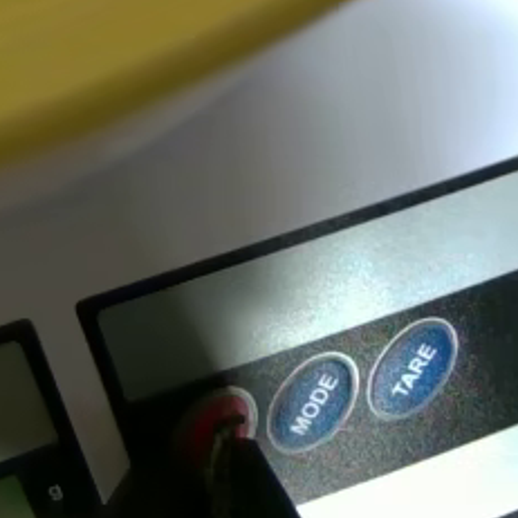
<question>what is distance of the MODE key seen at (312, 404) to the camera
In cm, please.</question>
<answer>around 9.7 centimeters</answer>
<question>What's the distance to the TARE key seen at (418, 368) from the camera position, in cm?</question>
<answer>around 9.8 centimeters</answer>
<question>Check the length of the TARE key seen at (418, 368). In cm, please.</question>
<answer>around 1.6 centimeters</answer>
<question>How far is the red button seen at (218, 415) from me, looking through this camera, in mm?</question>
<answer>around 94 millimeters</answer>
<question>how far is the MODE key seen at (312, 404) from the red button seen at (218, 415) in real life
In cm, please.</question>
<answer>around 1.3 centimeters</answer>
